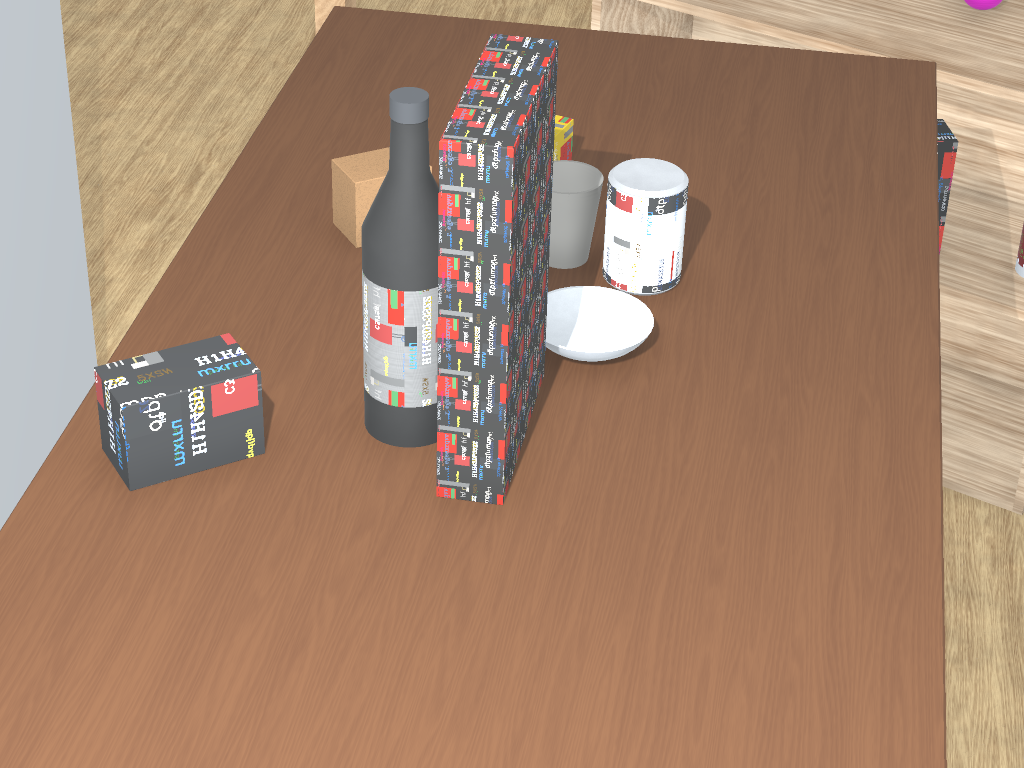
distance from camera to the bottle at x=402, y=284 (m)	1.57
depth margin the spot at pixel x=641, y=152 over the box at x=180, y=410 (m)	0.54
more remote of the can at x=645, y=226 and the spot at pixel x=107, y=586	can at x=645, y=226
